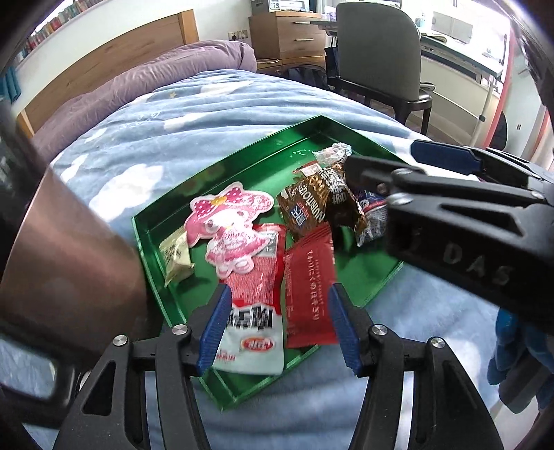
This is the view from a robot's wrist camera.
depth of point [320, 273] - 5.7 in
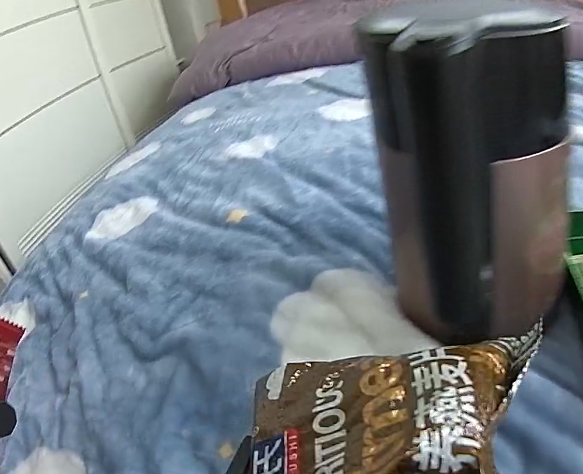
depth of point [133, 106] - 63.3 in
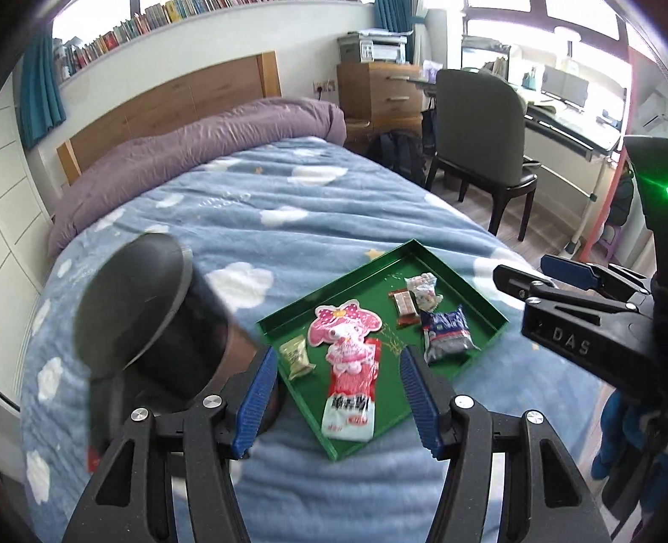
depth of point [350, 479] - 8.6 in
